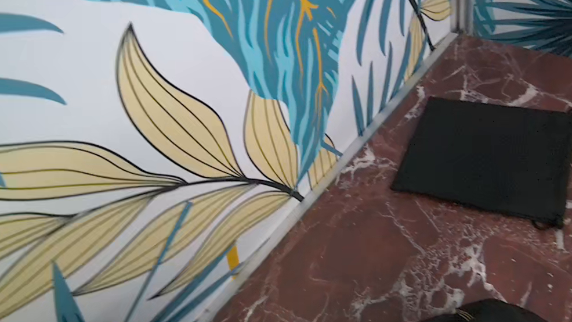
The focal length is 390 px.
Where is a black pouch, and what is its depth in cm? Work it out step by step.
Pixel: (487, 157)
Edge pixels: (408, 146), (569, 168)
Apparent size = √((569 − 408)² + (168 − 146)²) = 162 px
Physical size ≈ 24.3 cm
Distance from the camera = focal length × physical size / apparent size = 390 × 24.3 / 162 = 58.5 cm
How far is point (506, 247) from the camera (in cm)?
53.5
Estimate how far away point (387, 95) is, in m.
0.777
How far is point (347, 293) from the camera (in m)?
0.543
